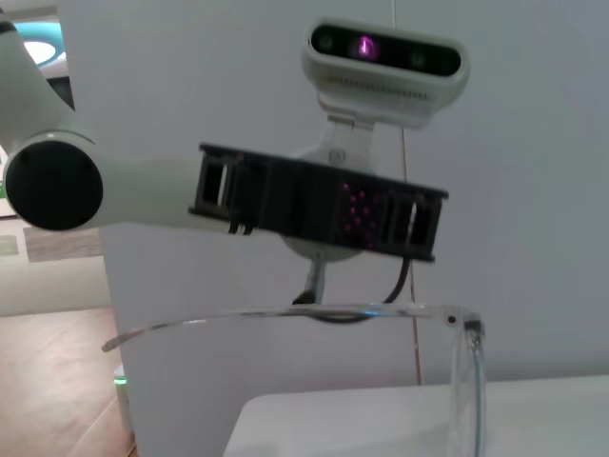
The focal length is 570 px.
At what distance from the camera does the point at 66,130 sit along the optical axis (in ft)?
1.253

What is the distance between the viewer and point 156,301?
76.5 centimetres

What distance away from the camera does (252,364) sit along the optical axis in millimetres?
767

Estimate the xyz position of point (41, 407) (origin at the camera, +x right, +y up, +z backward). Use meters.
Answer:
(-1.230, -0.810, -2.656)

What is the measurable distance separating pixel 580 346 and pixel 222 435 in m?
0.479

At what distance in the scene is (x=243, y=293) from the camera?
751 mm

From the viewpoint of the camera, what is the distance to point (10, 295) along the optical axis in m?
4.537

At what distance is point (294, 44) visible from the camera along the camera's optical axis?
690mm

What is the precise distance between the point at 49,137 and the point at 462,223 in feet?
1.637

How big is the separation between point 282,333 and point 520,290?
0.307 metres

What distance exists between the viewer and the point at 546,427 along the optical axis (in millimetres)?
611

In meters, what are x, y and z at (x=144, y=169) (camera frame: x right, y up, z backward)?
(-0.111, 0.040, -0.386)

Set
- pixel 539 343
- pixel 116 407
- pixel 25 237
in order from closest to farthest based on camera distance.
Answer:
pixel 539 343 < pixel 116 407 < pixel 25 237

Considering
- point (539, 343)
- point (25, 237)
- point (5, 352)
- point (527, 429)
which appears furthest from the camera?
point (25, 237)

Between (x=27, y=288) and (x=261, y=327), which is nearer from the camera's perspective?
(x=261, y=327)

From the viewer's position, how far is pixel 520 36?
2.190ft

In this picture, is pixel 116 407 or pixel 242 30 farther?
pixel 116 407

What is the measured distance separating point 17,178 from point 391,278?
485 mm

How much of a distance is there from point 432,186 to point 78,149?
457 mm

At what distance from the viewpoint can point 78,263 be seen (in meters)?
4.966

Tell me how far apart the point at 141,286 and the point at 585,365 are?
575 millimetres

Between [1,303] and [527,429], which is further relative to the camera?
[1,303]

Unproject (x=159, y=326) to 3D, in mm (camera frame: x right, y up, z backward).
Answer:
(-201, -128, -766)
